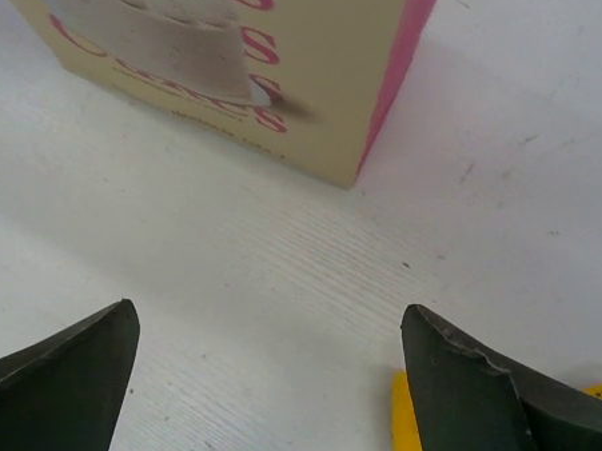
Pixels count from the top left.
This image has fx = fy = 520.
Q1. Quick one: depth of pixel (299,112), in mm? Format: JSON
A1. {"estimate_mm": 247}

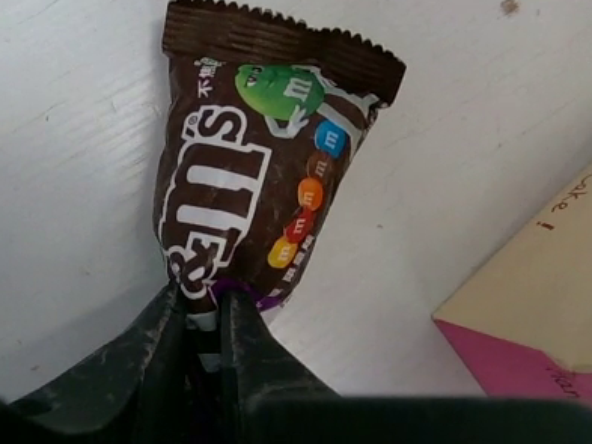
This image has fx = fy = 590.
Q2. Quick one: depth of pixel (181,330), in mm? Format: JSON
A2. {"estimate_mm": 128}

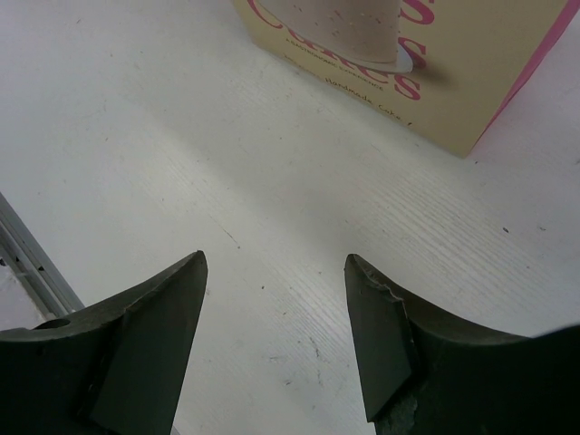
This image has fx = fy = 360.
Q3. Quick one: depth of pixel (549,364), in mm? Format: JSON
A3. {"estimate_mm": 38}

